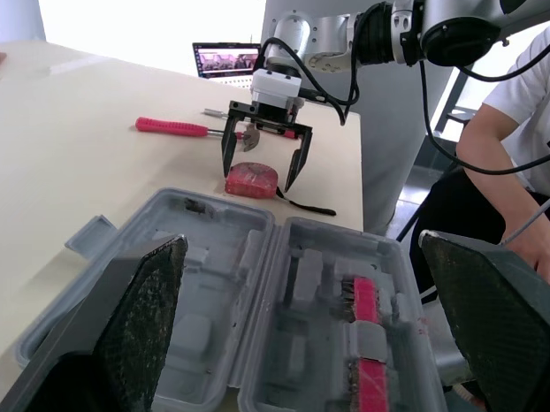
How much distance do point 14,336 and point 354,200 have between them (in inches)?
13.45

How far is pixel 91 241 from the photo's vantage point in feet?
0.848

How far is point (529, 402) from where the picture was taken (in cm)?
6.0

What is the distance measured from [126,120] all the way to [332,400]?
452 millimetres

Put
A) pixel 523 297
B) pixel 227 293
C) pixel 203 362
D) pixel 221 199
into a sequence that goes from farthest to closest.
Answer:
pixel 221 199 → pixel 227 293 → pixel 203 362 → pixel 523 297

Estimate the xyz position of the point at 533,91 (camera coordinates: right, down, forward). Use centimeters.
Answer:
(49.5, -21.9, 65.9)

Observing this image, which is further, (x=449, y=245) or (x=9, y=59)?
(x=9, y=59)

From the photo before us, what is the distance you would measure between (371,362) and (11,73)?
705 mm

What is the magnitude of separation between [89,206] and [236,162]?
191 mm

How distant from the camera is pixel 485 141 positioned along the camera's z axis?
0.720 metres

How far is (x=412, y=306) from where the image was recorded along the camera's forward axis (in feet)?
0.875

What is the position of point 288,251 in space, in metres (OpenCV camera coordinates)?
(0.012, 0.040, 0.301)

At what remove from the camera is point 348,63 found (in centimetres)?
38.3

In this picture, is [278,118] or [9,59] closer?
[278,118]

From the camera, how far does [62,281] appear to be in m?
0.244

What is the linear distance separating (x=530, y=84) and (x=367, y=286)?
63.6 centimetres

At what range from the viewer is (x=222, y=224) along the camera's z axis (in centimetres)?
32.5

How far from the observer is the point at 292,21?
1.241 feet

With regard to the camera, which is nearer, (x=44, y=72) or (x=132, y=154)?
(x=132, y=154)

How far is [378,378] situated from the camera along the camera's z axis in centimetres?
21.1

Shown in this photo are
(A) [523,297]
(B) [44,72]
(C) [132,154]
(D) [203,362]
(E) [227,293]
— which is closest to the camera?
(A) [523,297]

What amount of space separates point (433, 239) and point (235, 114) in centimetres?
31.8

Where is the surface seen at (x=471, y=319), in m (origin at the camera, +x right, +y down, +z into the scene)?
(0.044, 0.026, 0.077)
